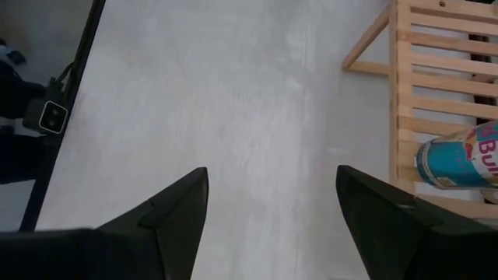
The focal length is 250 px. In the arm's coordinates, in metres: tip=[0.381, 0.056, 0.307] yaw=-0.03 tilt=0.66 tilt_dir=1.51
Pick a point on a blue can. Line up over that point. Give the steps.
Blue can: pixel (460, 159)
Going straight down, the gripper lands at: (249, 208)
Error right in the picture ≈ 0.165 m
Error up in the picture ≈ 0.033 m
Picture right, in the arm's axes = (cos(yaw), sin(yaw)) = (cos(-0.03), sin(-0.03)) = (1.000, -0.030)
Picture up, in the arm's axes = (-sin(yaw), cos(yaw)) = (0.030, 1.000)
Move = error right · picture right + error up · picture up = 0.165 · (1.000, -0.030) + 0.033 · (0.030, 1.000) = (0.166, 0.028) m
Goal = tip + move = (0.381, 0.056) + (0.166, 0.028) = (0.547, 0.084) m
Length of the move = √(0.166² + 0.028²) = 0.168 m
Already lined up (within 0.02 m)? 0.168 ≥ 0.02, so no
